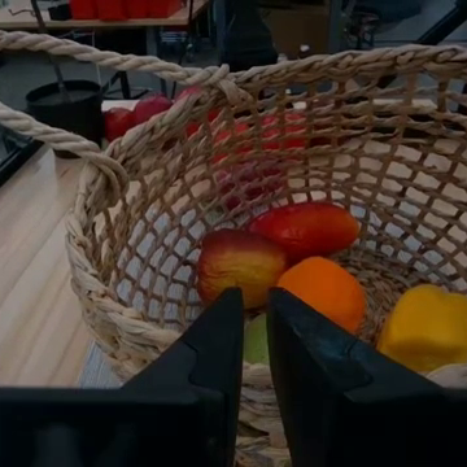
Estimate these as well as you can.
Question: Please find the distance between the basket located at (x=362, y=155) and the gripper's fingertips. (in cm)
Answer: 27.0

